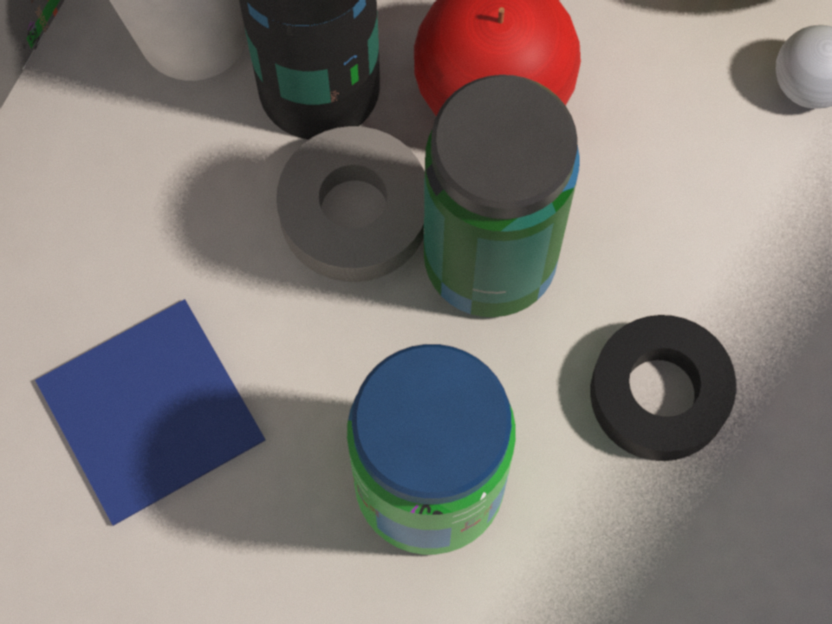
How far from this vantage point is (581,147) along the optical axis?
0.799m

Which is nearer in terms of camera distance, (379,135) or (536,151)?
(536,151)

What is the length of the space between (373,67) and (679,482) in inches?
9.31

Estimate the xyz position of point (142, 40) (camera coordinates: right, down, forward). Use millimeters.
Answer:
(-128, -127, 772)

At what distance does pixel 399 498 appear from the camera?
0.647 meters

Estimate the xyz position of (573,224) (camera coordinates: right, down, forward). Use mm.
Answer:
(75, -42, 786)

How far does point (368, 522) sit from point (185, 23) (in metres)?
0.237

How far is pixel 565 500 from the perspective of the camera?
744 millimetres

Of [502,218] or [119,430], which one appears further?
[119,430]

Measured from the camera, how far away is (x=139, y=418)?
0.753 metres

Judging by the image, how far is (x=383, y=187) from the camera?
78.0cm

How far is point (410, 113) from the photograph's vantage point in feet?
2.640

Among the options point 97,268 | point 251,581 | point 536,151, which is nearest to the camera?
point 536,151

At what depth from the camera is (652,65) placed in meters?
0.813

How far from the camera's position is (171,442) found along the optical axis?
0.749 m

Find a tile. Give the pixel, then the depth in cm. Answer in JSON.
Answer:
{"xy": [149, 412], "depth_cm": 75.4}

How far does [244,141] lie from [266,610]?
0.226 metres

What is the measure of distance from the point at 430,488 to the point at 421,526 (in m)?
0.045
